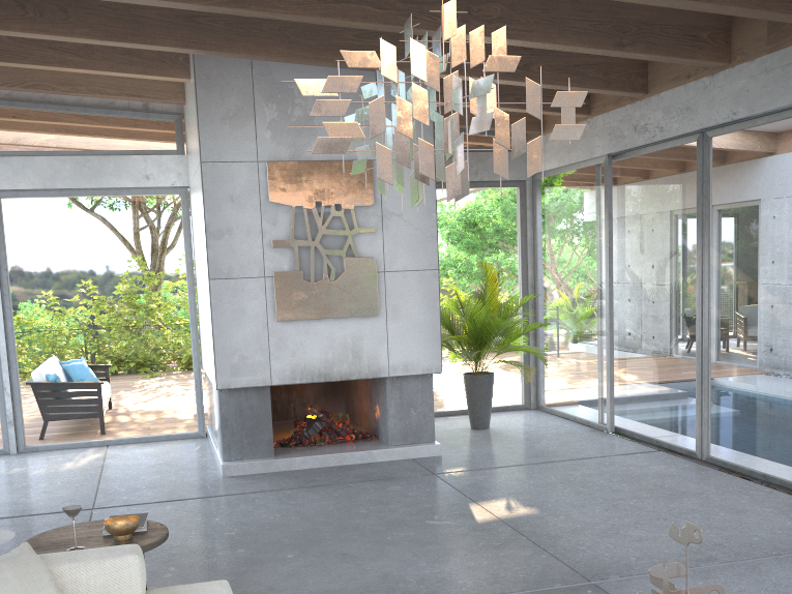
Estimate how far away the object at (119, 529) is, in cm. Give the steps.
Opposite edges: (103, 526), (139, 526)
True size ~ 18.1 cm
Apparent size = 139 - 103 = 36 px
Focal length ~ 920 px
Depth = focal length * true size / apparent size = 920 * 18.1 / 36 = 462.6 cm
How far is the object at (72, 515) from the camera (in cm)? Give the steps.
Opposite edges: (71, 504), (75, 550)
True size ~ 22.6 cm
Apparent size = sqrt((75 - 71)**2 + (550 - 504)**2) = 46 px
Depth = focal length * true size / apparent size = 920 * 22.6 / 46 = 452.0 cm
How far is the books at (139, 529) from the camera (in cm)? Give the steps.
Opposite edges: (103, 527), (147, 522)
True size ~ 23.5 cm
Apparent size = sqrt((147 - 103)**2 + (527 - 522)**2) = 44 px
Depth = focal length * true size / apparent size = 920 * 23.5 / 44 = 491.4 cm
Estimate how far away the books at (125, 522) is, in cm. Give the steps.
Opposite edges: (103, 527), (146, 522)
True size ~ 23.0 cm
Apparent size = sqrt((146 - 103)**2 + (527 - 522)**2) = 43 px
Depth = focal length * true size / apparent size = 920 * 23.0 / 43 = 492.1 cm
